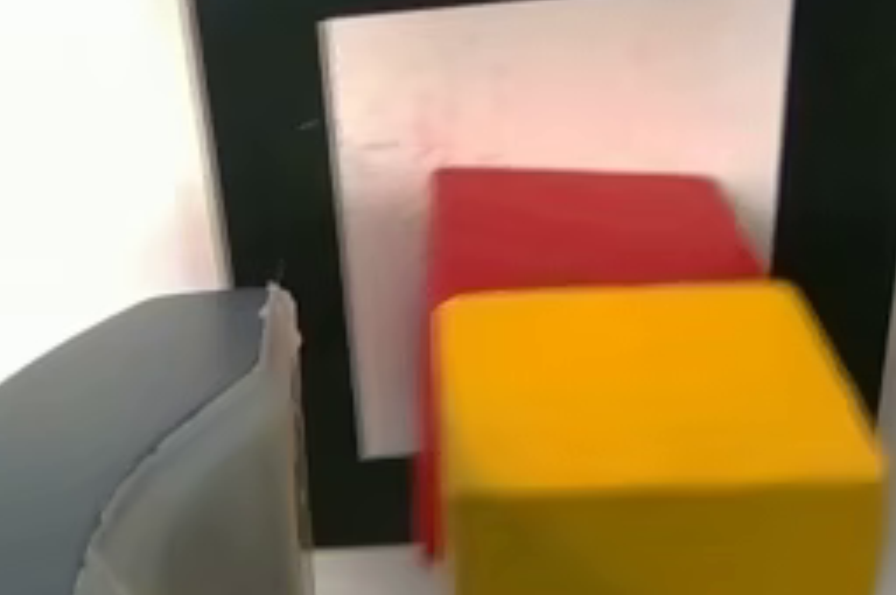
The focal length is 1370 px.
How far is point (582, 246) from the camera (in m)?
0.171
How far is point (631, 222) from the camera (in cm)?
17.7
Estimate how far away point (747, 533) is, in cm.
12.6
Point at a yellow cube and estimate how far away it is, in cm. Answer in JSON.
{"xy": [663, 463], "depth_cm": 12.7}
